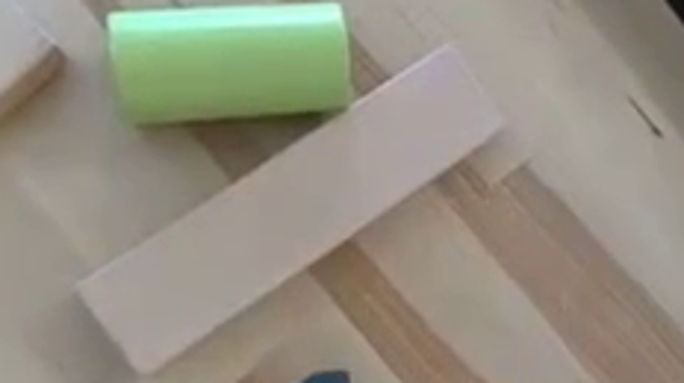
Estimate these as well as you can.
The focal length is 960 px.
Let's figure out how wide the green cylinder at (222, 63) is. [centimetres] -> 2.8 centimetres.
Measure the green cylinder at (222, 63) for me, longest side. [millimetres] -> 60 millimetres.
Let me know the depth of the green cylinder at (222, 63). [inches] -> 9.7 inches.
